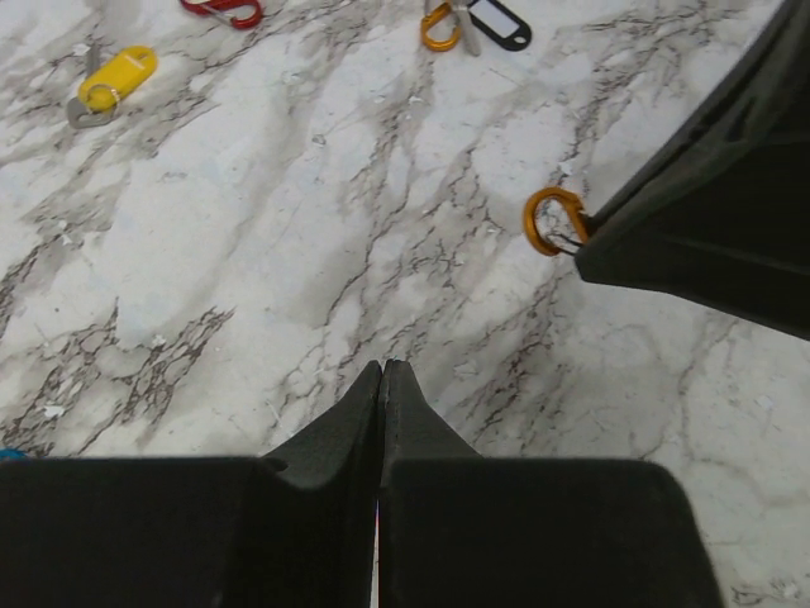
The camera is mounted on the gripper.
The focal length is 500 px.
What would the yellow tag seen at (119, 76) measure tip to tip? 49 mm
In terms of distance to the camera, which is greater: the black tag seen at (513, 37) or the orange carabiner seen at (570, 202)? The black tag
